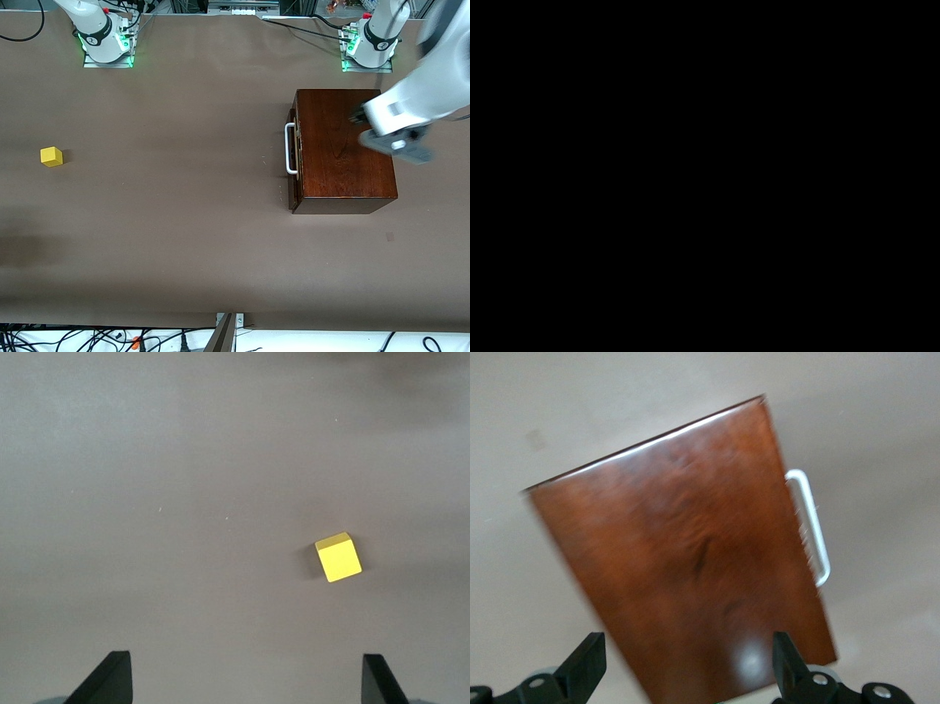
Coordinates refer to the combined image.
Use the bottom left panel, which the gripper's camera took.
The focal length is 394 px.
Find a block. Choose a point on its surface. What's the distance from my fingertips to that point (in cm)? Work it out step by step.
Where the fingertips would meet: pixel (250, 663), depth ~ 16.4 cm
Block: pixel (338, 559), depth ~ 54.2 cm
Forward = object depth - fingertip depth = 54.2 - 16.4 = 37.8 cm
Right of the fingertips ~ 9.6 cm
Down from the fingertips ~ -0.7 cm
Straight-line distance = sqrt(forward**2 + right**2 + down**2) = sqrt(37.8**2 + 9.6**2 + (-0.7)**2) = 39.0 cm
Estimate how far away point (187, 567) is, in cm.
59.2
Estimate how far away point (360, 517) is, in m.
0.575
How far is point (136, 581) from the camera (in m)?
0.597
